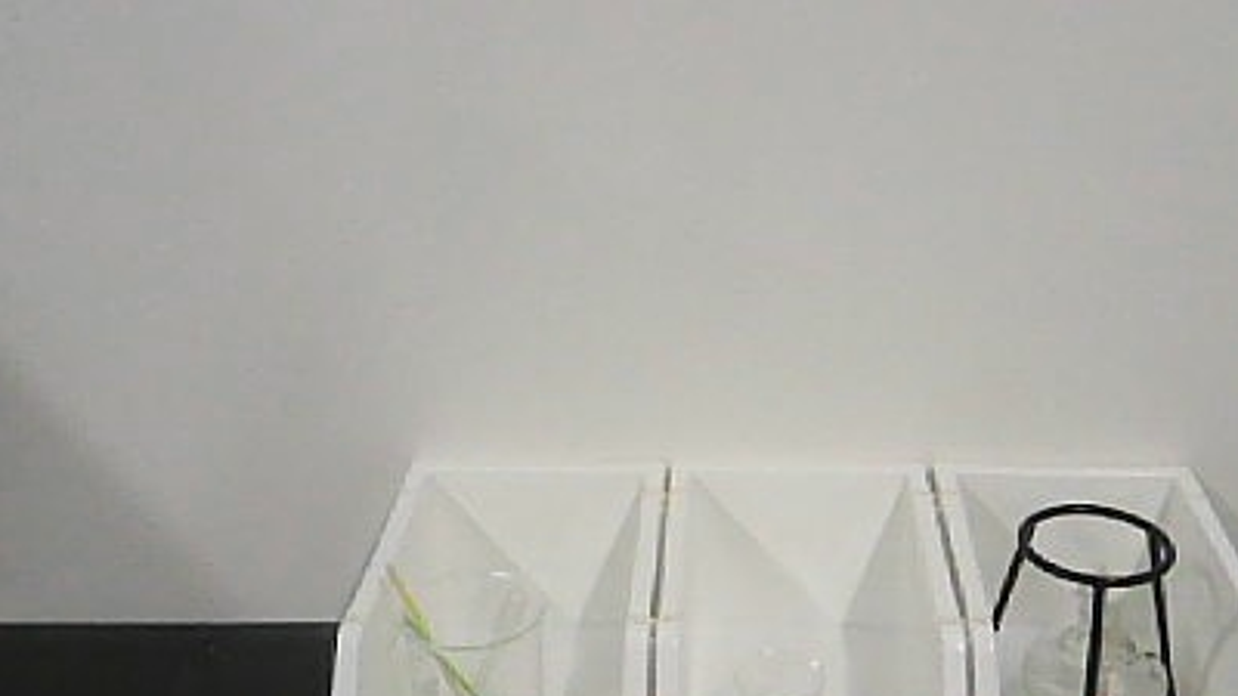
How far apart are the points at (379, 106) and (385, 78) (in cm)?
1.6
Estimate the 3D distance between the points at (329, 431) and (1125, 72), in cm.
50.1
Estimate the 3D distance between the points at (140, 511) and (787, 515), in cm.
39.9
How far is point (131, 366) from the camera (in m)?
0.901
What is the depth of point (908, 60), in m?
0.823
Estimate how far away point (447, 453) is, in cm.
91.7
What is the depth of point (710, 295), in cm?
88.0
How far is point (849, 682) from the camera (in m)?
0.905
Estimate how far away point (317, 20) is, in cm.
81.6
